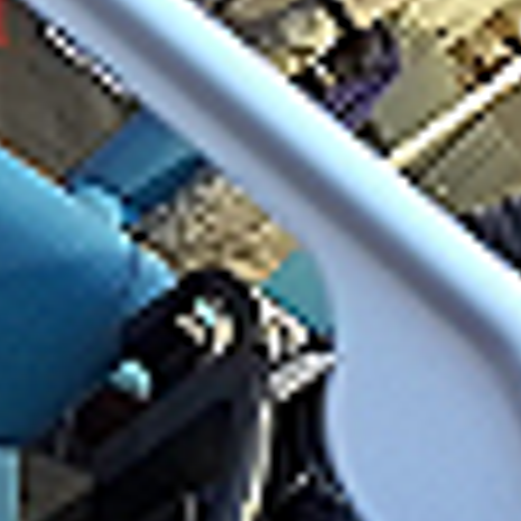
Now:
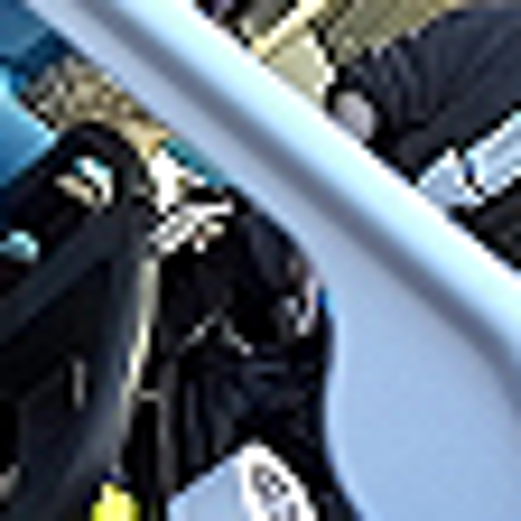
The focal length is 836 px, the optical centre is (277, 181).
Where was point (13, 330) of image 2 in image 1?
[130, 461]
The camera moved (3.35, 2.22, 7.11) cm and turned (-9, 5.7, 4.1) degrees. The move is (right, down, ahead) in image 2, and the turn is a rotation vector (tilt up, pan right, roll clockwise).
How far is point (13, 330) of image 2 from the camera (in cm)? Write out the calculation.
In image 1: (130, 461)
Lens distortion: small
With the camera's turn undone = (130, 461) rotated by (9, -5.7, -4.1) degrees = (66, 338)
Shift in x = 66 - 13 = 53 px
Pixels from centre = 66 - 277 = -211 px
Depth = (focal length · move right - pixels from centre · move ahead) / shift = (836 · 3.35 - (-211) · 7.11) / 53 = (2800.6 - (-1500.21)) / 53 = 4300.81 / 53 = 81.1 cm
